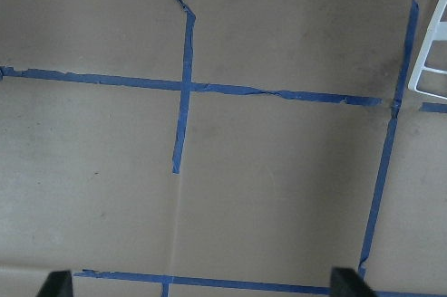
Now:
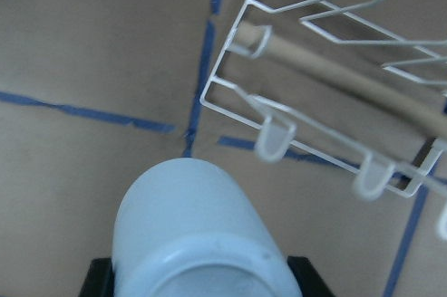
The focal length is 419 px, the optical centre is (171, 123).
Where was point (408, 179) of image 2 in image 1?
out of view
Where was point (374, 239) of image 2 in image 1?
out of view
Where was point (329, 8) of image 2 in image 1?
out of view
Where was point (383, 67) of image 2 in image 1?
out of view
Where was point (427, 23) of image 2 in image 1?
out of view
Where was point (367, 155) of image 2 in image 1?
out of view
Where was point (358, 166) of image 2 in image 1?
out of view
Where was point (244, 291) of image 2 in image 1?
out of view
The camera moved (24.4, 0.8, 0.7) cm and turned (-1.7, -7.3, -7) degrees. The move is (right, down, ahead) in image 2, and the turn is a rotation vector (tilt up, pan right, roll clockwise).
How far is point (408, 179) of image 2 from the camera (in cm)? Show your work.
In image 1: out of view, so can't triangulate
Depth by eye ~ 41.9 cm
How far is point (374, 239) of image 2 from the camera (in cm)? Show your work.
In image 1: out of view, so can't triangulate
Depth by eye ~ 43.9 cm
